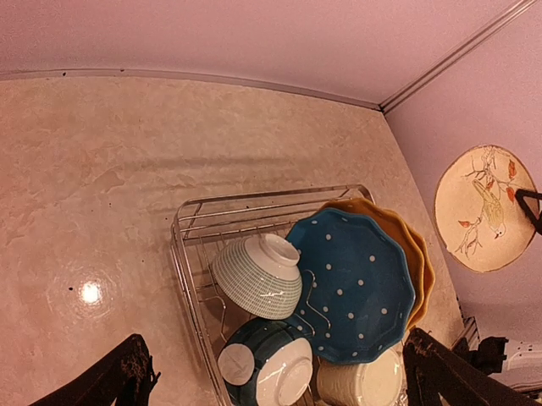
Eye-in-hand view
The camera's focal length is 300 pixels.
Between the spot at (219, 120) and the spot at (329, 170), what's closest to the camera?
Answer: The spot at (219, 120).
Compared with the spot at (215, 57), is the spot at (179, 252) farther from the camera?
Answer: No.
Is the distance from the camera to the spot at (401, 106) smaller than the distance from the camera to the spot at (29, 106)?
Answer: No.
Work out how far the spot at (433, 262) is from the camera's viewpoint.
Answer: 0.693 meters.
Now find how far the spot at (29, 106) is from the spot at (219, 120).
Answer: 0.316 meters.
